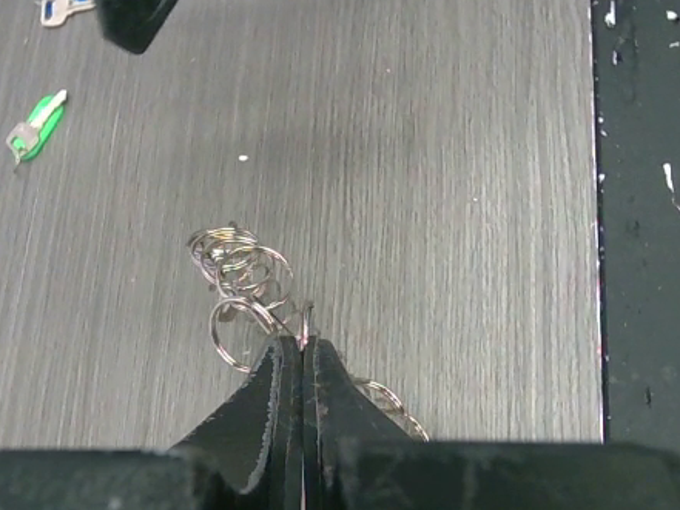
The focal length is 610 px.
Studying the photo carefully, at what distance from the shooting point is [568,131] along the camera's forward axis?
312 mm

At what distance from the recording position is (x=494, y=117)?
0.324 metres

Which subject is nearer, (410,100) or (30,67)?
(410,100)

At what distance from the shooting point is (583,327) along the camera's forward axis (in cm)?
28.4

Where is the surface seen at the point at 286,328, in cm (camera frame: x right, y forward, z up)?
(-2.7, 30.0, -3.7)

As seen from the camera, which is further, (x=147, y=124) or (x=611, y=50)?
(x=147, y=124)

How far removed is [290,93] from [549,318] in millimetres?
192

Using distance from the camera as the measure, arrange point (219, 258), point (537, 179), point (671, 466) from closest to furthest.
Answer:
point (671, 466)
point (537, 179)
point (219, 258)

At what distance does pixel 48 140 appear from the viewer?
1.288 feet

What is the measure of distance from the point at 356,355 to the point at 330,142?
12.0cm

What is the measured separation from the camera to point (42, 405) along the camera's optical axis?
338 millimetres

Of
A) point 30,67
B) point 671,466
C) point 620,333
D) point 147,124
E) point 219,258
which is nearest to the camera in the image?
point 671,466

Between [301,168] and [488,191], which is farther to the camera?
[301,168]

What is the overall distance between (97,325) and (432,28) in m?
0.256

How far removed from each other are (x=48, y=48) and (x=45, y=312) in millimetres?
191

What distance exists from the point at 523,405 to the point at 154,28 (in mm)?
220

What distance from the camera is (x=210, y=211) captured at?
13.70 inches

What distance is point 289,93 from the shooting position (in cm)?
35.9

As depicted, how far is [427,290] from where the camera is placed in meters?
0.306

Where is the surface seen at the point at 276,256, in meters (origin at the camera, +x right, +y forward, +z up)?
(-0.034, 0.327, -0.001)

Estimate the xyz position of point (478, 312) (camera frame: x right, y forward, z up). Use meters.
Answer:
(0.067, 0.297, -0.028)

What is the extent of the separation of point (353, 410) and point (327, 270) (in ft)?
0.748

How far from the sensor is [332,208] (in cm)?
33.1
